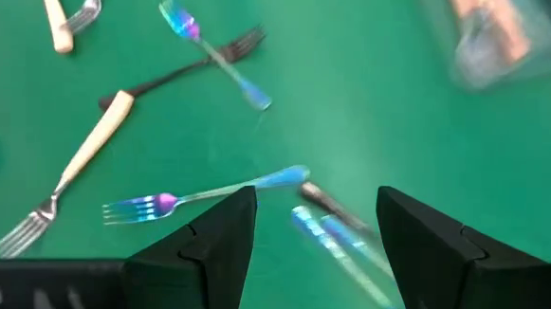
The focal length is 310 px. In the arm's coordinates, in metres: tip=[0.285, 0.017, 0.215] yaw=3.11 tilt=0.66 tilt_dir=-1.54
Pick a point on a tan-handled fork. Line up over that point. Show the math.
Tan-handled fork: at (12, 245)
Where the gripper would land: (307, 229)
Offset right in the image ≈ -0.310 m
Offset up in the image ≈ -0.019 m
Image right, in the arm's axes = (cos(yaw), sin(yaw)) = (cos(3.11), sin(3.11)) = (-1.000, 0.032)
Image up, in the arm's axes = (-sin(yaw), cos(yaw)) = (-0.032, -1.000)
Move = offset right × image right + offset up × image up = -0.310 × (-1.000, 0.032) + (-0.019) × (-0.032, -1.000) = (0.311, 0.009) m
New position = tip + move = (0.285, 0.017) + (0.311, 0.009) = (0.596, 0.026) m
Distance to move = √(0.311² + 0.009²) = 0.311 m
Lined up before the move (within 0.02 m)? 0.311 ≥ 0.02, so no
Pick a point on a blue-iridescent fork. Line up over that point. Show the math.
Blue-iridescent fork: at (149, 208)
Where the gripper would land: (307, 229)
Offset right in the image ≈ -0.169 m
Offset up in the image ≈ 0.021 m
Image right, in the arm's axes = (cos(yaw), sin(yaw)) = (cos(3.11), sin(3.11)) = (-1.000, 0.032)
Image up, in the arm's axes = (-sin(yaw), cos(yaw)) = (-0.032, -1.000)
Move = offset right × image right + offset up × image up = -0.169 × (-1.000, 0.032) + 0.021 × (-0.032, -1.000) = (0.168, -0.026) m
New position = tip + move = (0.285, 0.017) + (0.168, -0.026) = (0.453, -0.009) m
Distance to move = √(0.168² + (-0.026)²) = 0.170 m
Lined up before the move (within 0.02 m)? 0.170 ≥ 0.02, so no
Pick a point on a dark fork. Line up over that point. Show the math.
Dark fork: at (236, 50)
Where the gripper would land: (307, 229)
Offset right in the image ≈ -0.084 m
Offset up in the image ≈ 0.208 m
Image right, in the arm's axes = (cos(yaw), sin(yaw)) = (cos(3.11), sin(3.11)) = (-1.000, 0.032)
Image up, in the arm's axes = (-sin(yaw), cos(yaw)) = (-0.032, -1.000)
Move = offset right × image right + offset up × image up = -0.084 × (-1.000, 0.032) + 0.208 × (-0.032, -1.000) = (0.077, -0.211) m
New position = tip + move = (0.285, 0.017) + (0.077, -0.211) = (0.362, -0.194) m
Distance to move = √(0.077² + (-0.211)²) = 0.225 m
Lined up before the move (within 0.02 m)? 0.225 ≥ 0.02, so no
